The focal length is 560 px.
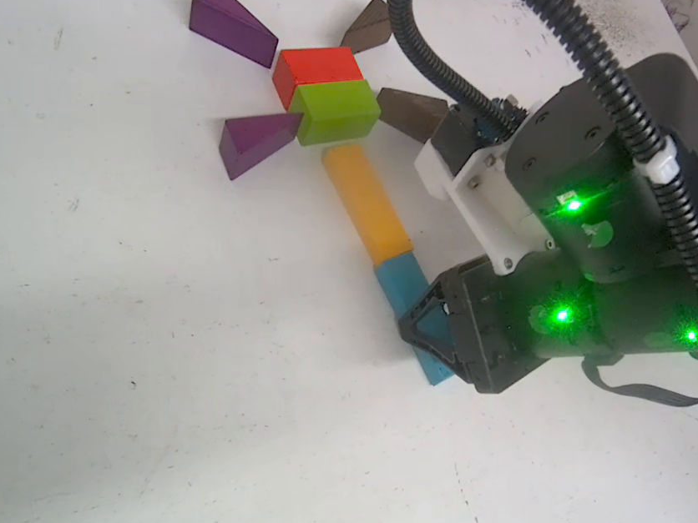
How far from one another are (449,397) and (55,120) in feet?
1.00

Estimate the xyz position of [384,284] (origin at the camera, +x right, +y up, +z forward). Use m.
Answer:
(0.027, -0.017, 0.410)

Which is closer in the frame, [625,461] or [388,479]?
[388,479]

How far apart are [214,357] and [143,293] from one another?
55 millimetres

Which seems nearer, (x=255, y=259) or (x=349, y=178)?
(x=255, y=259)

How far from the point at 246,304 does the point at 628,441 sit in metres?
0.32

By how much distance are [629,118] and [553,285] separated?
0.365 ft

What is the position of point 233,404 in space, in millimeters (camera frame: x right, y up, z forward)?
(-68, -82, 335)

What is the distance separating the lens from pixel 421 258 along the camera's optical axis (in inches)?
17.11

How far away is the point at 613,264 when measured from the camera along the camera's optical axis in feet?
0.70

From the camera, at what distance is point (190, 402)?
32.7cm

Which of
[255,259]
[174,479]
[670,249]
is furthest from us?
[255,259]

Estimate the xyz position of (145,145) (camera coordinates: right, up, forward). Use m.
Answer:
(-0.133, 0.069, 0.392)

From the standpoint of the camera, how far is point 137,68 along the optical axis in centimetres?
41.6

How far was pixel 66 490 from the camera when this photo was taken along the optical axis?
286mm

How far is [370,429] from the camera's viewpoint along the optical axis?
0.36 meters

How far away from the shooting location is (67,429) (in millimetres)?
299

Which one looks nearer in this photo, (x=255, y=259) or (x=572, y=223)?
(x=572, y=223)

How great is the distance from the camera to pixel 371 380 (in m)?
0.37

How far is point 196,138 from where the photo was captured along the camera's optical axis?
40.9cm

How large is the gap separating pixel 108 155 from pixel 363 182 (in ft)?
0.58

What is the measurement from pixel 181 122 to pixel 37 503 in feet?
0.80

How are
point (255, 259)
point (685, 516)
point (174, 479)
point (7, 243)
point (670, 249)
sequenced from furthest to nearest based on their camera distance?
1. point (685, 516)
2. point (255, 259)
3. point (7, 243)
4. point (174, 479)
5. point (670, 249)
